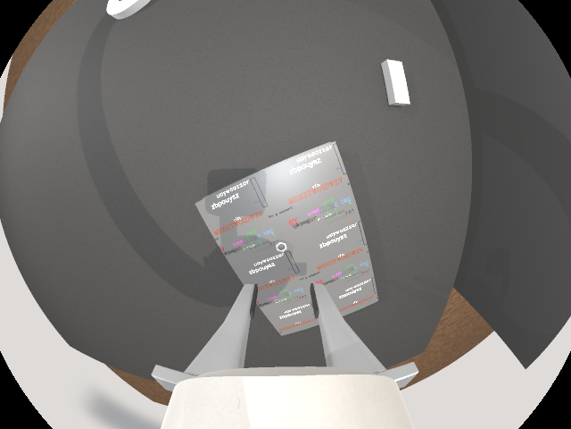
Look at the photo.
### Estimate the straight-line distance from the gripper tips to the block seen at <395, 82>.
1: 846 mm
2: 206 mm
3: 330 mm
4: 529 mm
2

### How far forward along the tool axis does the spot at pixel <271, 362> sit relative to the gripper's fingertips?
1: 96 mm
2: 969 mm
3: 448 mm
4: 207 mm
1

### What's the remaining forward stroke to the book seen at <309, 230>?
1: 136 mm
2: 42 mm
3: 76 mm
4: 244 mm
3

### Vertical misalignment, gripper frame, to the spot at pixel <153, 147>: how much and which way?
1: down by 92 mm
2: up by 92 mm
2

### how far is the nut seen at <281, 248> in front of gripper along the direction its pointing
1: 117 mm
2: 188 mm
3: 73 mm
3

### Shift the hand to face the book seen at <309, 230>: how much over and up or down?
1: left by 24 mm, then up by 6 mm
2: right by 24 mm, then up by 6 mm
2

